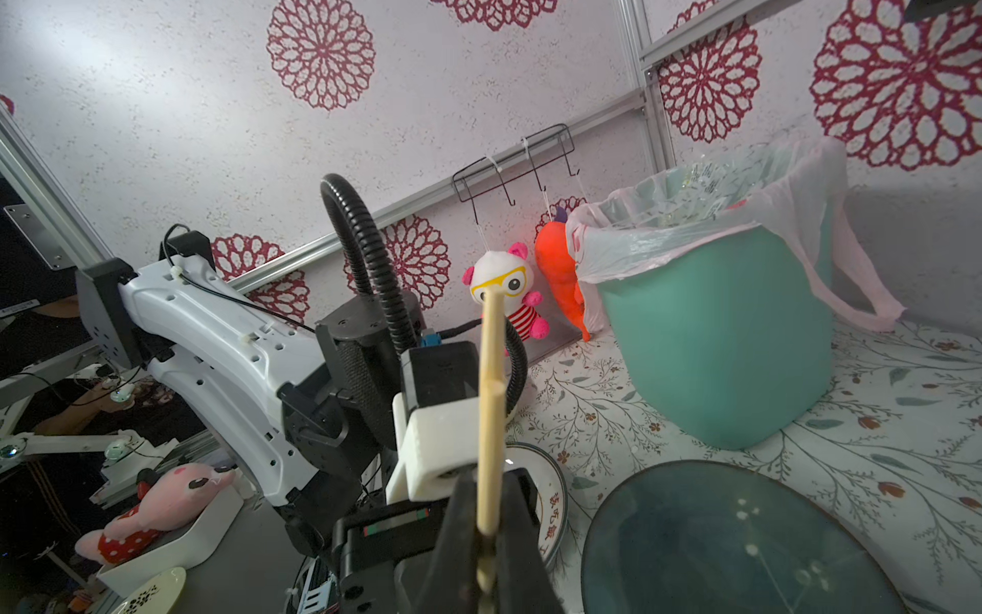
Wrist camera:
The way the cream plate seen at x=523, y=455 must go, vertically in the frame, to land at the teal bin seen at x=721, y=323 is up.
compared to the cream plate seen at x=523, y=455, the teal bin seen at x=721, y=323 is more to the right in this shot.
toward the cream plate seen at x=523, y=455, the camera-relative depth direction for the teal bin seen at x=721, y=323: farther
